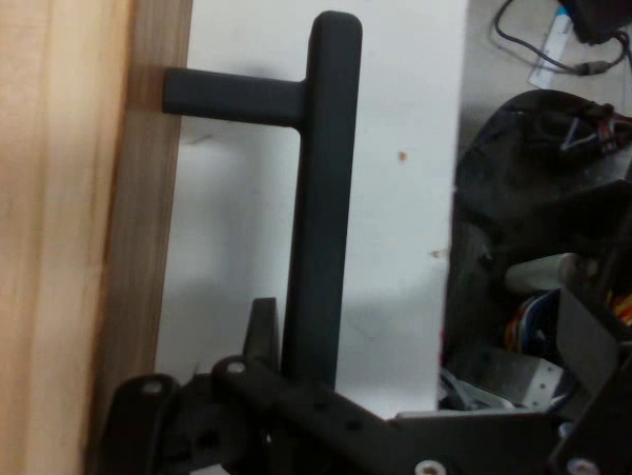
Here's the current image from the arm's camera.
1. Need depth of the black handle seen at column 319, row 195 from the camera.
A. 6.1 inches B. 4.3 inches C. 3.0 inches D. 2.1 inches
A
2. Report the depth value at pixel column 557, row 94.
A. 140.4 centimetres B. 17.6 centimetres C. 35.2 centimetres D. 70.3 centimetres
D
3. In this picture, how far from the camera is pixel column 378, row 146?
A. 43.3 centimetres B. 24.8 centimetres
B
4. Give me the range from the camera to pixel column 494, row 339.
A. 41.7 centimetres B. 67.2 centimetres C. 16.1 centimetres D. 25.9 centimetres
B
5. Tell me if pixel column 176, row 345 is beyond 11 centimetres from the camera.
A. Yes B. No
A
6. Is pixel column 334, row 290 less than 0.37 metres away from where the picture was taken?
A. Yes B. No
A
